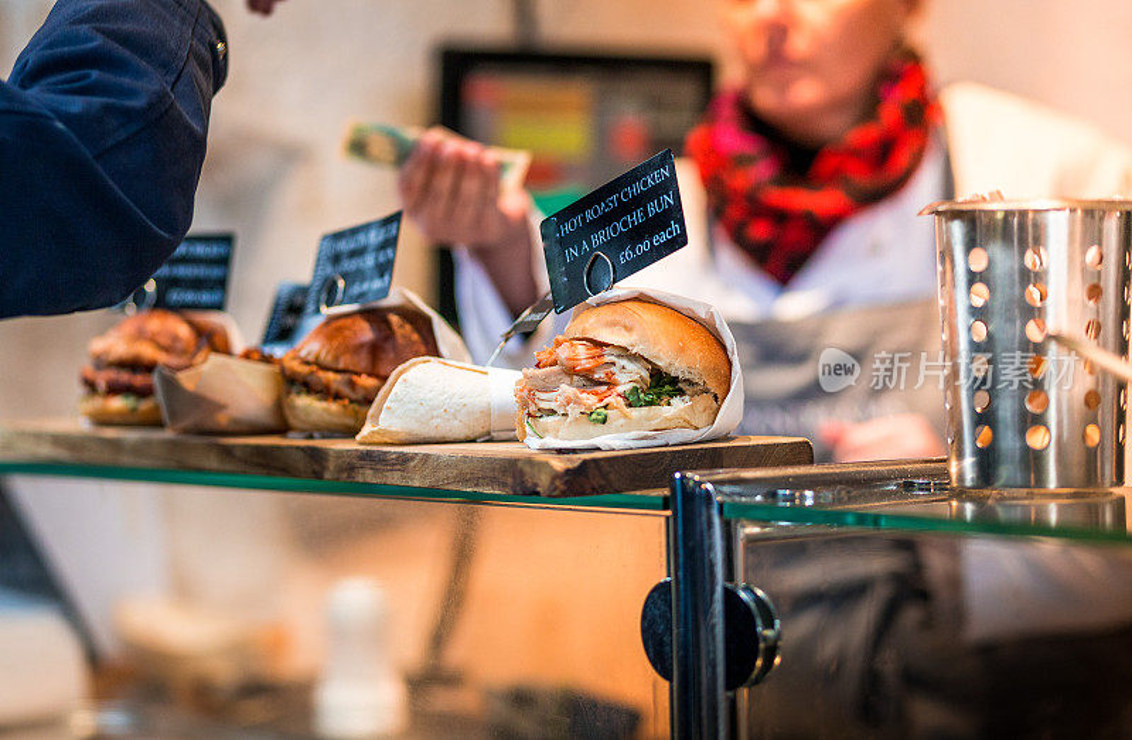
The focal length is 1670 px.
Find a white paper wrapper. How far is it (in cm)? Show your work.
Position in the image: (671, 435)
Endpoints: (597, 449), (725, 321)
Size in pixels = sqrt((725 - 597)^2 + (449 - 321)^2) = 181 px
Real size: about 10.0 cm
Depth = focal length * real size / size in pixels = 1670 * 10.0 / 181 = 92.3 cm
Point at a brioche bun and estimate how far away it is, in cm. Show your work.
Position in the image: (624, 423)
Endpoints: (517, 430), (718, 411)
Size in pixels = sqrt((718 - 517)^2 + (430 - 411)^2) = 202 px
Real size: about 11.1 cm
Depth = focal length * real size / size in pixels = 1670 * 11.1 / 202 = 91.8 cm
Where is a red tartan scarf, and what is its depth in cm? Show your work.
Position in the image: (818, 184)
Endpoints: (713, 210), (937, 113)
Size in pixels = sqrt((937 - 713)^2 + (210 - 113)^2) = 244 px
Real size: about 24.7 cm
Depth = focal length * real size / size in pixels = 1670 * 24.7 / 244 = 169.1 cm
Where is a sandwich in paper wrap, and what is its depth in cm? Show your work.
Position in the image: (634, 375)
Endpoints: (518, 403), (736, 353)
Size in pixels = sqrt((736 - 518)^2 + (403 - 353)^2) = 224 px
Real size: about 12.4 cm
Depth = focal length * real size / size in pixels = 1670 * 12.4 / 224 = 92.4 cm
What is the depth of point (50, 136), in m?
0.831
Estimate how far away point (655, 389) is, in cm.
92.6
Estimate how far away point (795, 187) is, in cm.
170.4
